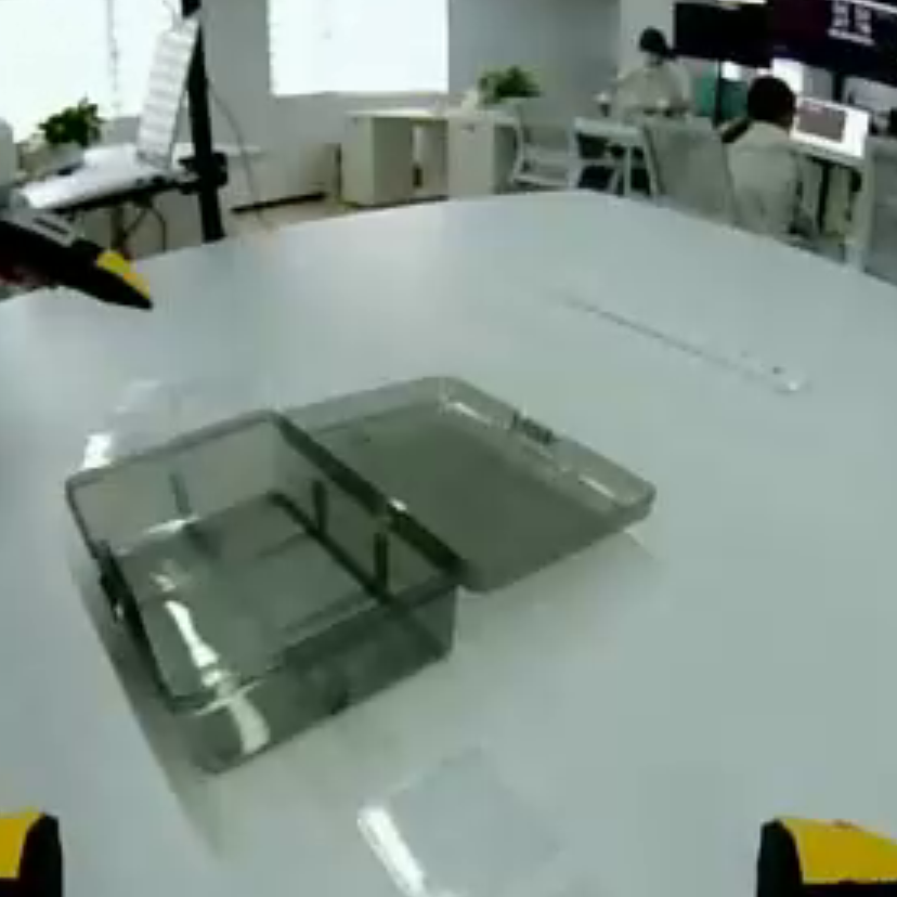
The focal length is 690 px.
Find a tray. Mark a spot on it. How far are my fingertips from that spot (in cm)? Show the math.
Where the fingertips would meet: at (432, 837), depth ≈ 12.5 cm
Tray: at (274, 596), depth ≈ 30.3 cm
Forward = object depth - fingertip depth = 30.3 - 12.5 = 17.8 cm
Right of the fingertips ≈ -6.5 cm
Down from the fingertips ≈ -2.9 cm
Total distance = √(forward² + right² + down²) = √(17.8² + (-6.5)² + (-2.9)²) = 19.2 cm
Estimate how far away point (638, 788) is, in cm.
22.0
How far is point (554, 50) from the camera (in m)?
5.130
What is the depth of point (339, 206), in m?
4.697
